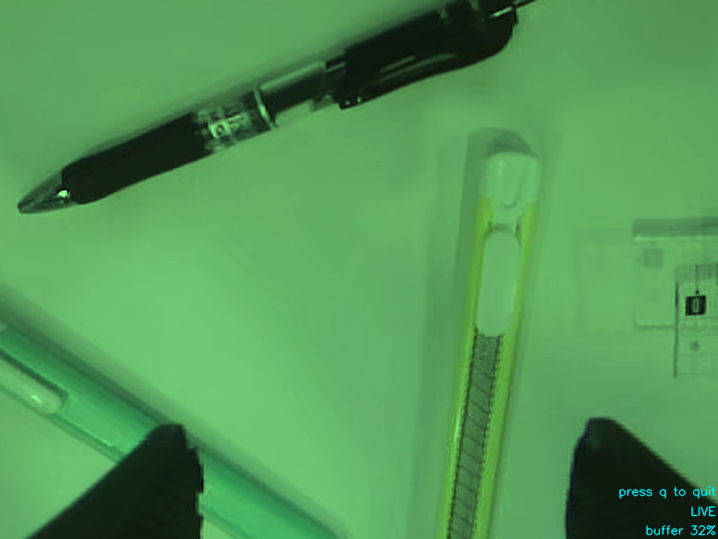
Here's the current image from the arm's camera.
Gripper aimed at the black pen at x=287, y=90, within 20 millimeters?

no

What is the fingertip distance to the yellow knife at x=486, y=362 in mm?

100

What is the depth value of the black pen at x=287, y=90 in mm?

203

